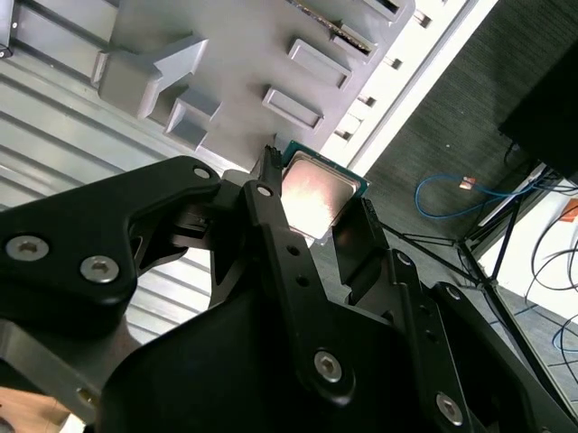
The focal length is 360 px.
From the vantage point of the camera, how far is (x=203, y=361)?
6.2 cm

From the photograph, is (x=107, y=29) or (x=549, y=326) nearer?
(x=107, y=29)

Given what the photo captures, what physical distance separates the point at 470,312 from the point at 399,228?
4.592 ft

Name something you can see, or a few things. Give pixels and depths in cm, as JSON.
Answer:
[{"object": "holder", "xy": [226, 73], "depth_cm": 32.7}, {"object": "cpu", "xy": [316, 191], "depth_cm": 15.0}]

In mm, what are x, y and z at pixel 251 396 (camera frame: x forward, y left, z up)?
(61, 6, -31)

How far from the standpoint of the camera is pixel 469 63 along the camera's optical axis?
1.098 metres

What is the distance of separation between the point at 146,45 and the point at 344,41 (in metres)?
0.175

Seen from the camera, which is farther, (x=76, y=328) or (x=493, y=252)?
(x=493, y=252)

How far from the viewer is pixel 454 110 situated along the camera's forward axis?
1179 millimetres

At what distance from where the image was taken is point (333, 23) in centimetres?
30.2

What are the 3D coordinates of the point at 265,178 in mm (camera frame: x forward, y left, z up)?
(126, 8, 12)

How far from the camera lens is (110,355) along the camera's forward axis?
0.065 m

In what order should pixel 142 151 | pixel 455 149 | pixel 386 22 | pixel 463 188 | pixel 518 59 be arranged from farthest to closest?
pixel 463 188 > pixel 455 149 > pixel 518 59 > pixel 142 151 > pixel 386 22

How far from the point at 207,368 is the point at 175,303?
1.547 feet

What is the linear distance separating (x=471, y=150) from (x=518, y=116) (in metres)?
0.173

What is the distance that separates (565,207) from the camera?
1.204 metres

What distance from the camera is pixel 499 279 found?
1.388 metres

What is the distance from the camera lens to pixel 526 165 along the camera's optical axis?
1.260 metres
